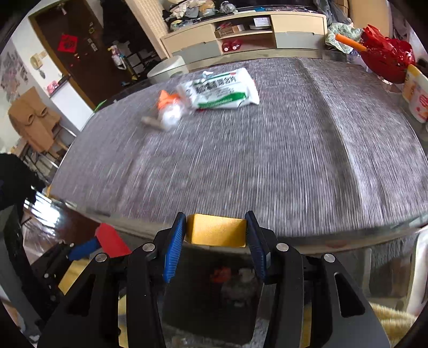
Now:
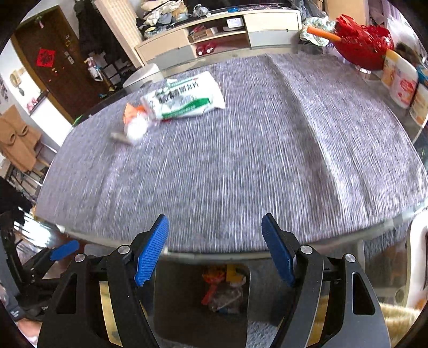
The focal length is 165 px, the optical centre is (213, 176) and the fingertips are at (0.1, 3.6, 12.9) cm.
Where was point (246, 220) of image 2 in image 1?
[279, 208]
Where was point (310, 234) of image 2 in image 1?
[334, 226]
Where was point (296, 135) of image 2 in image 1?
[325, 136]
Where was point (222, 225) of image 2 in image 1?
[257, 211]
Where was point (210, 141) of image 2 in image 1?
[246, 133]
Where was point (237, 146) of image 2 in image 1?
[272, 140]
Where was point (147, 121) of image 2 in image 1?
[182, 109]
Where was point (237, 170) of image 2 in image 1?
[272, 162]
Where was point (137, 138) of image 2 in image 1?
[172, 124]
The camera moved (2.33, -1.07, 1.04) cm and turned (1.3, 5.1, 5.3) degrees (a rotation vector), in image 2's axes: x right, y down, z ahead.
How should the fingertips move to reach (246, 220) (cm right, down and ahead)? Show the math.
In image 1: (279, 208)
Lens distortion: too large to triangulate
Depth ≈ 14.2 cm
Right of the camera ≈ 3.0 cm
Down from the camera ≈ 4.0 cm
From the fingertips = (right, down, depth) - fingertips = (3.0, 4.0, 14.2) - (0.1, 3.6, 12.9) = (2.9, 0.4, 1.3) cm
Would closing now pinch that exact spot? maybe
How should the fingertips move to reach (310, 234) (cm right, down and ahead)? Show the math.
In image 1: (334, 226)
Lens distortion: too large to triangulate
Depth ≈ 11.8 cm
Right of the camera ≈ 8.3 cm
Down from the camera ≈ 5.0 cm
From the fingertips = (right, down, depth) - fingertips = (8.3, 5.0, 11.8) - (0.1, 3.6, 12.9) = (8.2, 1.4, -1.1) cm
Would closing now pinch that exact spot? no
